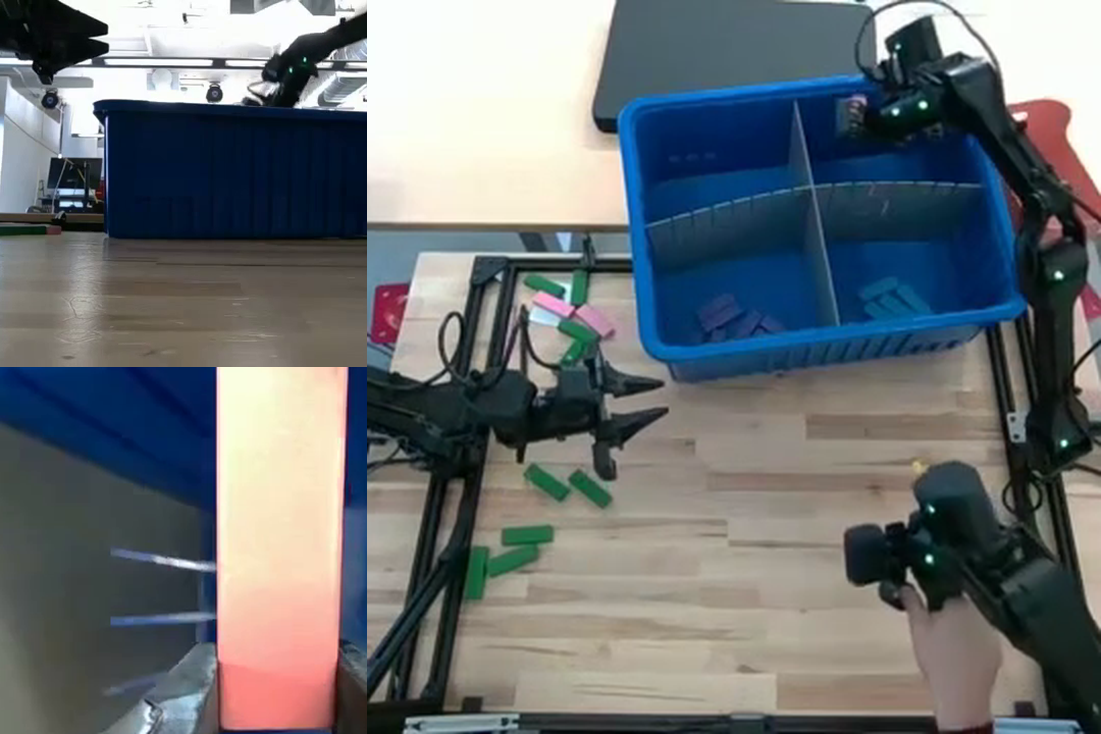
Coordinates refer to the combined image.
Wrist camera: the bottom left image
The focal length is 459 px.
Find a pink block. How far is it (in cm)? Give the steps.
Pixel: (282, 509)
Edges: (216, 539), (342, 539)
Size in the image = 342 - 216 = 126 px
Actual size ≈ 2.4 cm
Depth = focal length * actual size / size in the image = 459 * 2.4 / 126 = 8.7 cm
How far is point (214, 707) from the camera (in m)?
0.082
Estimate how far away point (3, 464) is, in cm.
15.8
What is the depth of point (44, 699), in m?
0.178
